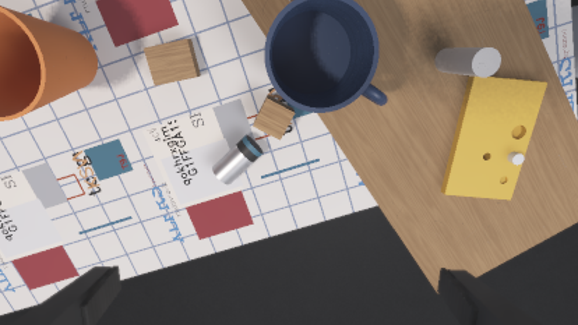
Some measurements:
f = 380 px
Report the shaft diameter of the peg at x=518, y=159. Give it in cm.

1.2

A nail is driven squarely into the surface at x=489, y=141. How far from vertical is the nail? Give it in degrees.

0

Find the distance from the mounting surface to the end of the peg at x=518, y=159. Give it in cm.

0.9

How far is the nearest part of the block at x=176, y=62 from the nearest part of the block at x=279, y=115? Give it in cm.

6.7

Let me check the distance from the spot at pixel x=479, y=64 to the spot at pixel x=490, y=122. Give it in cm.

10.2

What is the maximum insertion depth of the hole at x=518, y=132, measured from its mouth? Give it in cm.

0.8

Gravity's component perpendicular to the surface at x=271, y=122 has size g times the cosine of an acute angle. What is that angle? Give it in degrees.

0

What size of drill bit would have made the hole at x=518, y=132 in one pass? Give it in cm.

1.5

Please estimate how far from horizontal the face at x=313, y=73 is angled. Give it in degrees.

0

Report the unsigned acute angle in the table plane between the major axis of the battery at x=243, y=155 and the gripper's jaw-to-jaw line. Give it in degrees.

44

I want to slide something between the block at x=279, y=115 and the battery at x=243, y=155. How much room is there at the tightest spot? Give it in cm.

1.5

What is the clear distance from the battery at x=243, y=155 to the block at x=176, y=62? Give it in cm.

7.2

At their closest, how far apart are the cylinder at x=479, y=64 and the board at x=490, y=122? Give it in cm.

1.7

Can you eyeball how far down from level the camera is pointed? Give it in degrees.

74

